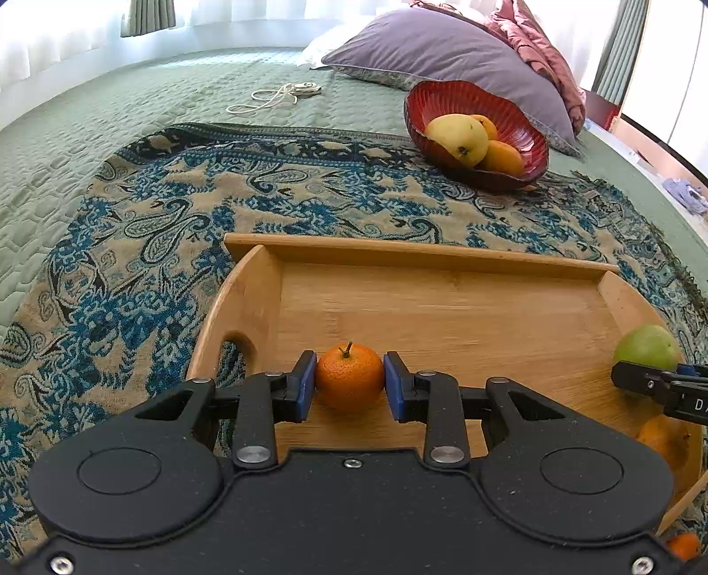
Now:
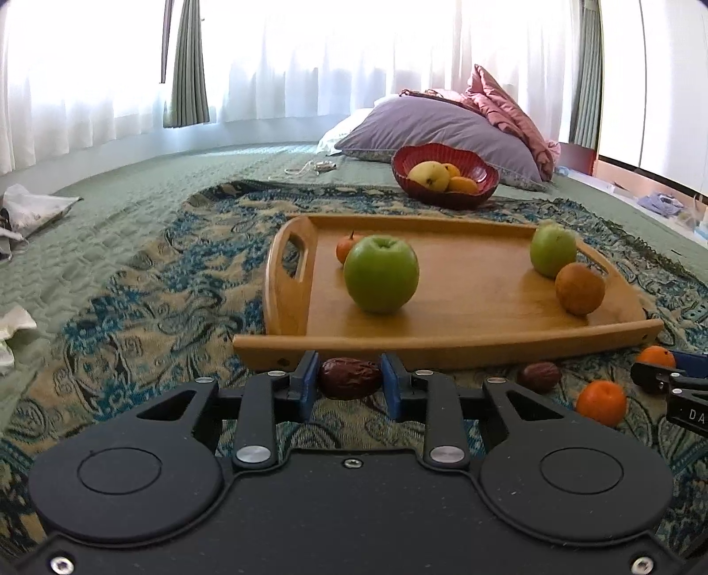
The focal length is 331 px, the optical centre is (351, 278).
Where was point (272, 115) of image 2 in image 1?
[251, 16]
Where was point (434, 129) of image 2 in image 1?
[453, 54]
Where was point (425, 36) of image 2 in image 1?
out of view
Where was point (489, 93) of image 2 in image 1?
[521, 23]
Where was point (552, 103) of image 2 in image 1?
[580, 42]
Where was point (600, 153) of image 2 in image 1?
[624, 111]
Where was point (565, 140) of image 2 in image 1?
[588, 88]
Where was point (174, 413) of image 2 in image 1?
on the gripper
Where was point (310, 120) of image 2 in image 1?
[295, 24]
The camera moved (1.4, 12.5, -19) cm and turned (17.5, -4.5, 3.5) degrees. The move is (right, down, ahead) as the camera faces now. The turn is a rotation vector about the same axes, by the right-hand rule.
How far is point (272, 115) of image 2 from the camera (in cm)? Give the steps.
Match in image 1: (251, 16)
Lens distortion: too large to triangulate
Depth ≈ 156.8 cm
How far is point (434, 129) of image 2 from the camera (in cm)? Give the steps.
Match in image 1: (453, 54)
Lens distortion: too large to triangulate
Depth ≈ 95.6 cm
